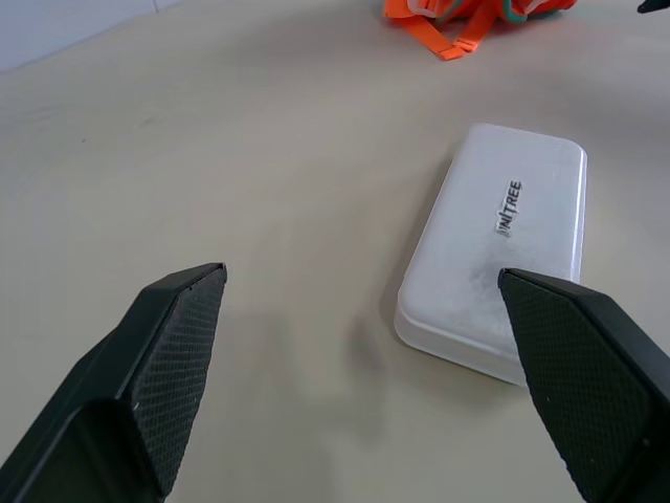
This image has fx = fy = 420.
Input: Tell me how far into the scene the surface at 438,315 sits, measured from the camera. In centimeters, please.
Output: 16.4 centimetres
Input: Tell me how far into the scene the surface at 529,365 sits, measured from the camera. In centimeters, please.
Output: 8.8 centimetres
Input: Tell me how far into the scene the surface at 482,172 sits, measured from the camera. In centimeters, please.
Output: 21.6 centimetres
